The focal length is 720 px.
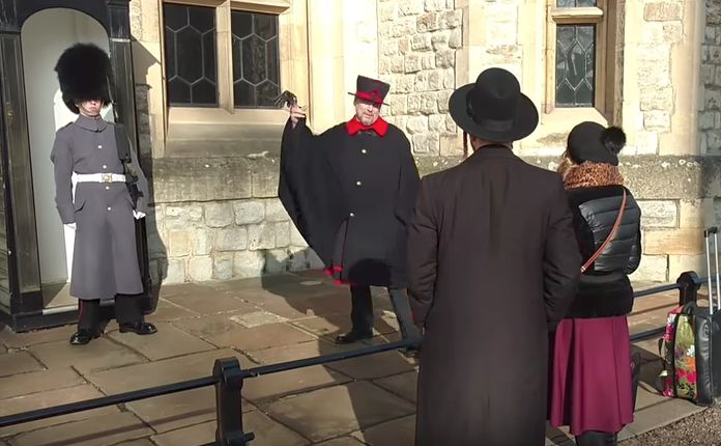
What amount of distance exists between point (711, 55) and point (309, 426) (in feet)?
18.3

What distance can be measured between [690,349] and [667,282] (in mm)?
3275

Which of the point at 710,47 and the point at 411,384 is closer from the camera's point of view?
the point at 411,384

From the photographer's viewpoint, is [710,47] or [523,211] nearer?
[523,211]

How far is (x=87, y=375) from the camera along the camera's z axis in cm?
418

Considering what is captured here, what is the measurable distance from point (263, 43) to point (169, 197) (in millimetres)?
2119

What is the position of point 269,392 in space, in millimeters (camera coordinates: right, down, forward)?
(-492, 920, 3928)

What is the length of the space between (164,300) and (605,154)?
4230 millimetres

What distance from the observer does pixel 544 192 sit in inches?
89.6

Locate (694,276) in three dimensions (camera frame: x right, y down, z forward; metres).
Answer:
(1.97, 0.32, 4.27)

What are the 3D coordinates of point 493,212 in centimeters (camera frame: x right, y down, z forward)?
(41, -3, 224)

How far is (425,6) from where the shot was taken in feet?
23.9

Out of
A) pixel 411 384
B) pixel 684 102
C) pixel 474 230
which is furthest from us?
pixel 684 102

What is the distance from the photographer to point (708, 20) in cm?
686

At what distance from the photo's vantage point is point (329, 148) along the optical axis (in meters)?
4.64

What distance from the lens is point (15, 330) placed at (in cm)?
509

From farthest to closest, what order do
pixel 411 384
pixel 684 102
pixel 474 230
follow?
pixel 684 102, pixel 411 384, pixel 474 230

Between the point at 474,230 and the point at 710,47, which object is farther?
the point at 710,47

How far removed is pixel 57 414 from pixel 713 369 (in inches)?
127

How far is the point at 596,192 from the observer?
2.98 metres

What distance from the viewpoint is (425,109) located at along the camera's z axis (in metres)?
7.41

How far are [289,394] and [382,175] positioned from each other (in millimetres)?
1450

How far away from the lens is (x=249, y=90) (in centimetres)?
762
